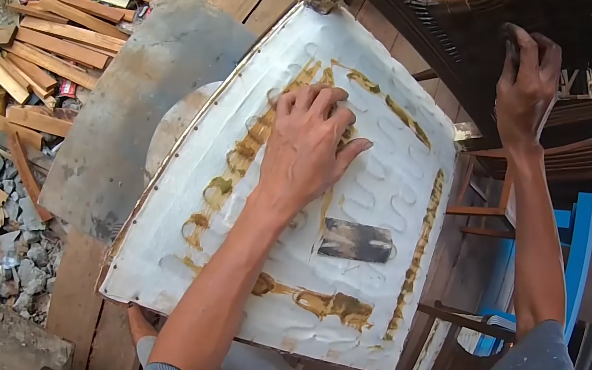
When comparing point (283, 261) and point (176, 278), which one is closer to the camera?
point (176, 278)

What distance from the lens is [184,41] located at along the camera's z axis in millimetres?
681

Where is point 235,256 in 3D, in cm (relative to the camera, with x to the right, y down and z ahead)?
(-5.9, 7.0, 30.0)

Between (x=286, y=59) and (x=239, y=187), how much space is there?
0.17 m

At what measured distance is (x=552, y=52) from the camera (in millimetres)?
227

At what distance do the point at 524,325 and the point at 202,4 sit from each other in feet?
3.06

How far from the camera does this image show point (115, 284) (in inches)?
11.06

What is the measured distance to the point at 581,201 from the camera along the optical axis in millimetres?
1829

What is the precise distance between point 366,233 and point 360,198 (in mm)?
47

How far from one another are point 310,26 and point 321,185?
8.72 inches

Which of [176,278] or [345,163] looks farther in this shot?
[345,163]

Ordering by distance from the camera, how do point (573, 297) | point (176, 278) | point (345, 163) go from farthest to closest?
1. point (573, 297)
2. point (345, 163)
3. point (176, 278)

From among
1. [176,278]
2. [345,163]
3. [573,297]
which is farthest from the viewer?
[573,297]

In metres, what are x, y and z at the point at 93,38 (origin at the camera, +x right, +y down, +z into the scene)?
(-0.819, -0.584, 0.968)

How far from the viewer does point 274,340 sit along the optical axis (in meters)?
0.37

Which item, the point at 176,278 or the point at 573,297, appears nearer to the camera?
the point at 176,278

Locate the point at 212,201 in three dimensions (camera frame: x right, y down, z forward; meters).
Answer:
(-0.088, 0.016, 0.323)

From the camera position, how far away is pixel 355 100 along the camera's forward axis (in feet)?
1.33

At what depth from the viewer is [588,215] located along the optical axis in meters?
1.73

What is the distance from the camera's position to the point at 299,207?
0.33 meters

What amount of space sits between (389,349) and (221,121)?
1.427ft

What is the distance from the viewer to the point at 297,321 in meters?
0.38

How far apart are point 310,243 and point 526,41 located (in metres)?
0.34
